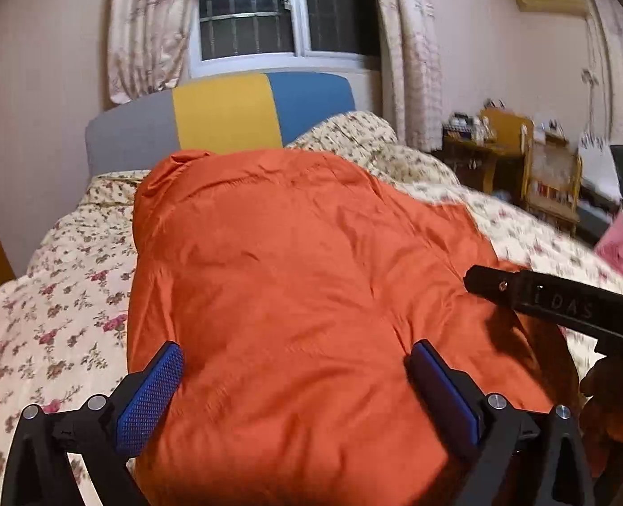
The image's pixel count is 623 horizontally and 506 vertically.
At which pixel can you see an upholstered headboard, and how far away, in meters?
[227,117], 0.921 meters

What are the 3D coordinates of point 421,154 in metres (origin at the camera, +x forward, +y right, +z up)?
(0.899, 0.400, 0.360)

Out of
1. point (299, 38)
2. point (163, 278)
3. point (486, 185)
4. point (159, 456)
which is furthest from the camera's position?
point (486, 185)

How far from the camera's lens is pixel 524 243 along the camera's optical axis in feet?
1.034

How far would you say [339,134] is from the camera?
1065 millimetres

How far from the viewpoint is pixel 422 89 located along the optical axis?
115.4 cm

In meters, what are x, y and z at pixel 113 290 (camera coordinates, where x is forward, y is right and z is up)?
(0.266, -0.237, -0.042)

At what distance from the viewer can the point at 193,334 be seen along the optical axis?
110 millimetres

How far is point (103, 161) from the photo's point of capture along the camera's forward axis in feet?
2.596

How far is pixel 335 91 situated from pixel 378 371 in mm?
1246

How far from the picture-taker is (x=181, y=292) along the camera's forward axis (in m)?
0.126

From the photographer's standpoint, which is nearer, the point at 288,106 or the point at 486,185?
the point at 288,106

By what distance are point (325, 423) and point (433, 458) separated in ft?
0.124

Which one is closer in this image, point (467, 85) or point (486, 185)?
point (486, 185)

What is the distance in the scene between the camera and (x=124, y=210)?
821 mm

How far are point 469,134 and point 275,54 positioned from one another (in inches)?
47.31

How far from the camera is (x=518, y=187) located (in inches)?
53.35

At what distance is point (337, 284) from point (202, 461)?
0.099m

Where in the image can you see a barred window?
[253,19]
